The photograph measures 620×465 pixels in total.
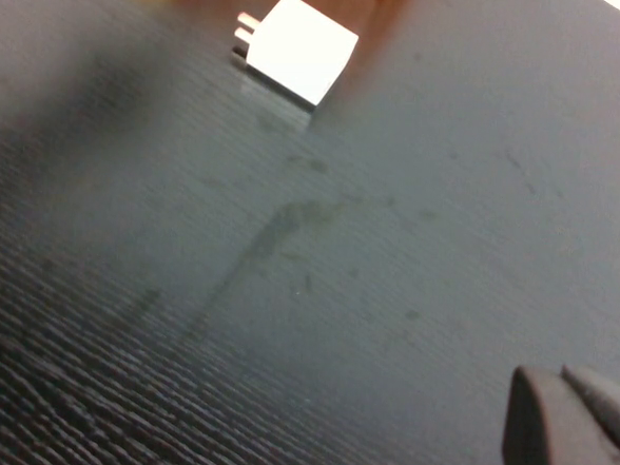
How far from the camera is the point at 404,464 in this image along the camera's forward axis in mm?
322

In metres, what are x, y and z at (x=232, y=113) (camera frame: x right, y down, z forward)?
(-0.047, -0.073, 0.392)

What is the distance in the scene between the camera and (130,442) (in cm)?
29.0

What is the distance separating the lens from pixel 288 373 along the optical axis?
326mm

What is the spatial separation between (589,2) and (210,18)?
13.19 inches

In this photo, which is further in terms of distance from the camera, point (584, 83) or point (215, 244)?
point (584, 83)

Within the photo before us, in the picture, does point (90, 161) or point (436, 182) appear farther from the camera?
point (436, 182)

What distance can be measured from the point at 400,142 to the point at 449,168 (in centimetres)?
3.7

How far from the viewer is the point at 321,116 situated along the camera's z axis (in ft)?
1.348

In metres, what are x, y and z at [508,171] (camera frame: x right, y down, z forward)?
(0.134, -0.041, 0.435)

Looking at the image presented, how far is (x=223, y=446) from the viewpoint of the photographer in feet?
0.987

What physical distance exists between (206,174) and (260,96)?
71mm

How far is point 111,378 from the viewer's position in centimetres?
30.1

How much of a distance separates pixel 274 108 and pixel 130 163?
99mm

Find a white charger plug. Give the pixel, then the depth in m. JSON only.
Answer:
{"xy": [298, 45], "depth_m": 0.396}

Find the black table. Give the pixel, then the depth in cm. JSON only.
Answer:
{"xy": [283, 292], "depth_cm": 34.6}

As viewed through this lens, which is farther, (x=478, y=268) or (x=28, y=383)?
(x=478, y=268)

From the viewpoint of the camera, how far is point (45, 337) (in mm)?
301

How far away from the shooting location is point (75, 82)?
1.214 feet
